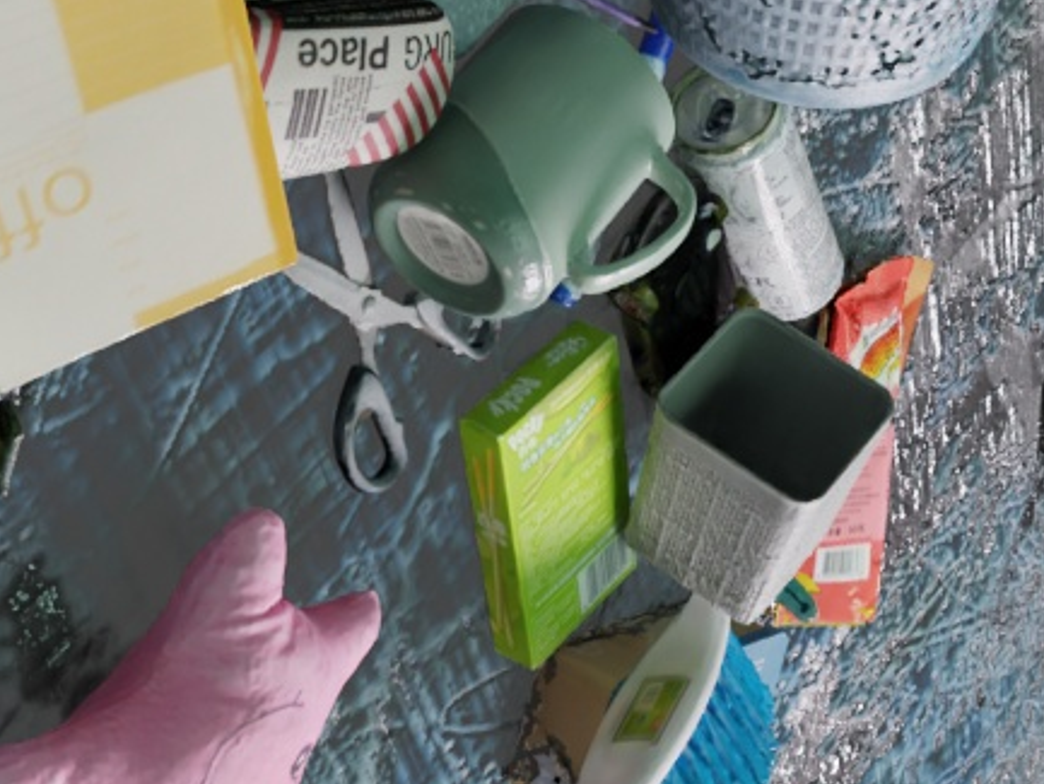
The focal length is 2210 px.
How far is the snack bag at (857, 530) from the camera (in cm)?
126.1
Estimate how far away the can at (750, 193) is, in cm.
107.0
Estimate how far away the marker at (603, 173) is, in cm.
99.2
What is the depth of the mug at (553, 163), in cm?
86.2
